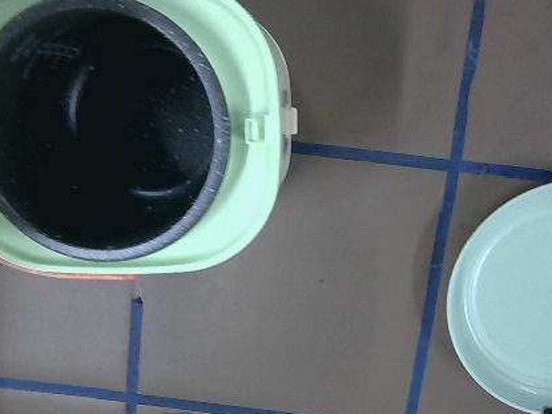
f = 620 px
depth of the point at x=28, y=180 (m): 0.37
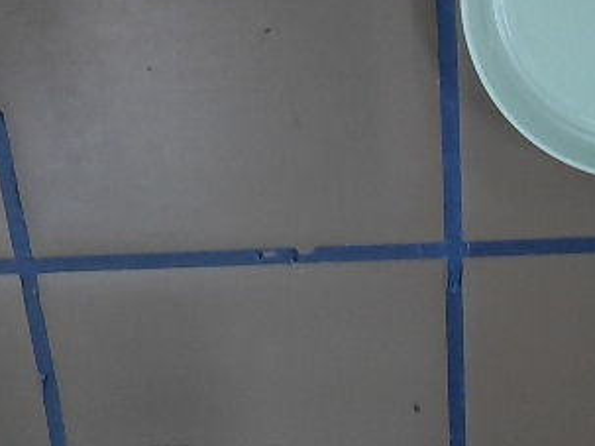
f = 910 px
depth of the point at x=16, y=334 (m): 0.57
